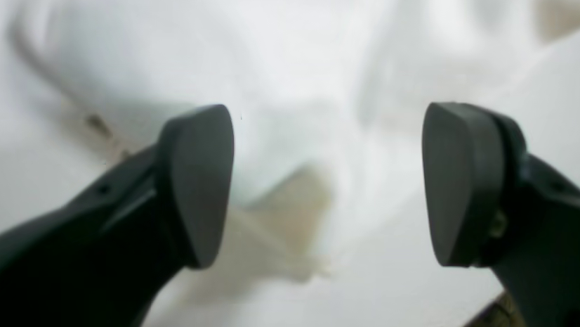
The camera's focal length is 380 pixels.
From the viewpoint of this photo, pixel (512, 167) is 7 cm away.
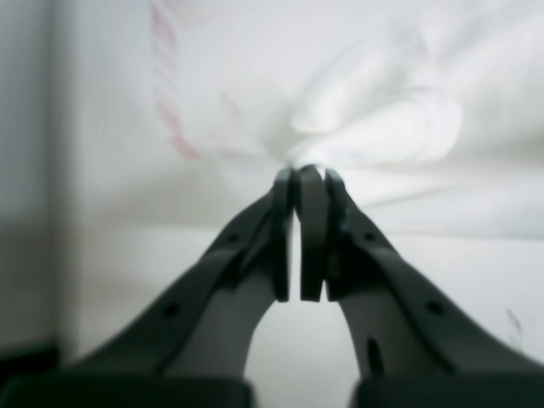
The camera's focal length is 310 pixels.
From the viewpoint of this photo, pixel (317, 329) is 27 cm away.
